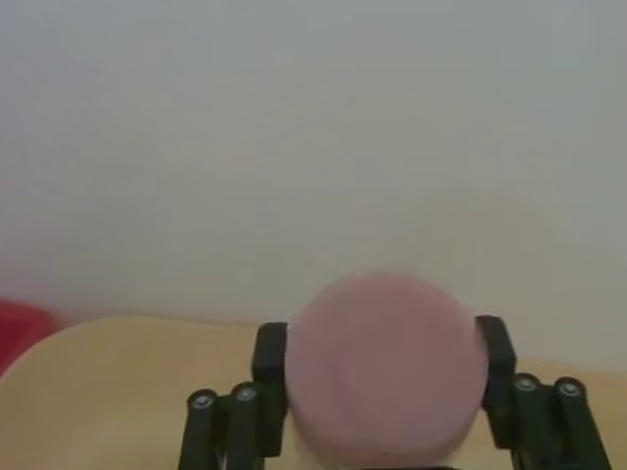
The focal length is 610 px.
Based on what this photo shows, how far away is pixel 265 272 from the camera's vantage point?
32.4cm

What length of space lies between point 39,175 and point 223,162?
0.095m

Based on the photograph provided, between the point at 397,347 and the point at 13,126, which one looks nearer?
the point at 397,347

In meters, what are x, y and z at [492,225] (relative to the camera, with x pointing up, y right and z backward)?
(0.005, 0.088, -0.291)

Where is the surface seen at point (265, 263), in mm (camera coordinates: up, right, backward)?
(-15, -25, -321)

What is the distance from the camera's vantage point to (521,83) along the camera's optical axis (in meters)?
0.254

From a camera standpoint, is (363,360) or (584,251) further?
(584,251)

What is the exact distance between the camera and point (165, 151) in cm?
29.3

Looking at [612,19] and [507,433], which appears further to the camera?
[612,19]

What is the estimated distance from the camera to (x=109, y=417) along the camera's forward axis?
1.134 feet

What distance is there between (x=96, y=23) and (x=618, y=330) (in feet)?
0.979

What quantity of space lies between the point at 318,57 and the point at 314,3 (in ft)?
0.073

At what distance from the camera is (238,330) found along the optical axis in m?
0.322

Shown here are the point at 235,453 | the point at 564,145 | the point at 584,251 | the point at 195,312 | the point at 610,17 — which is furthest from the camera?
the point at 195,312

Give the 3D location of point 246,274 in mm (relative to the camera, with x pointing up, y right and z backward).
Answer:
(-21, -35, -326)

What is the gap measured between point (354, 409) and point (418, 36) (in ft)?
0.544

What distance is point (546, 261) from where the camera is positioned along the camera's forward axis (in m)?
0.298

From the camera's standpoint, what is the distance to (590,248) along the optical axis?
0.291 meters

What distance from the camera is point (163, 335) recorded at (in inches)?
12.84

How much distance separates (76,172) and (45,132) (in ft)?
0.076

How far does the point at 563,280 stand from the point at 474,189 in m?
0.071

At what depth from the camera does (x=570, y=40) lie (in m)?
0.242

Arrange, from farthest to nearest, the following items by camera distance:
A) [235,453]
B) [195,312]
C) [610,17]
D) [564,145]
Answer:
[195,312] → [564,145] → [610,17] → [235,453]
